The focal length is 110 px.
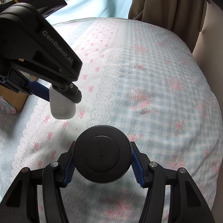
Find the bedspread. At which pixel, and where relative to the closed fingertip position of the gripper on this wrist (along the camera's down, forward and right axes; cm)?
(154, 85), offset (-10.1, 8.9, 10.4)

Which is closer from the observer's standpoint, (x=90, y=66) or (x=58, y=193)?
(x=58, y=193)

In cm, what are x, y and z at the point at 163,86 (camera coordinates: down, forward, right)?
(-5.7, 21.5, 11.8)

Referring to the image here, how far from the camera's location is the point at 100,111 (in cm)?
19.1

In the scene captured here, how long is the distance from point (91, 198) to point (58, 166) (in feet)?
0.346

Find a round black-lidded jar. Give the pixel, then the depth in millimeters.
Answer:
[102, 154], 76 millimeters

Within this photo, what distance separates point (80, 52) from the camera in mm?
277

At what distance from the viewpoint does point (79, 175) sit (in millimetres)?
136

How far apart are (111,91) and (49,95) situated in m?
0.122

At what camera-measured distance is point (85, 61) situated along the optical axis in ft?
0.837

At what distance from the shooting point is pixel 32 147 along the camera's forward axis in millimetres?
155

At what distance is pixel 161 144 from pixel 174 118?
0.063 meters

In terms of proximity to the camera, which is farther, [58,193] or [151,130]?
[151,130]

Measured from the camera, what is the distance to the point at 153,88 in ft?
0.698

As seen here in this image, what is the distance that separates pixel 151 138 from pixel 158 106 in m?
0.066

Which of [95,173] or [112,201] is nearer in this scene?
[95,173]

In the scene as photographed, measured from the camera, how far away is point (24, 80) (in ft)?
0.293

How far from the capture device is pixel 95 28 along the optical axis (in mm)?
367

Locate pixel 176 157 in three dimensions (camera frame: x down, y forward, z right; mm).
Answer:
(79, 147, 118)
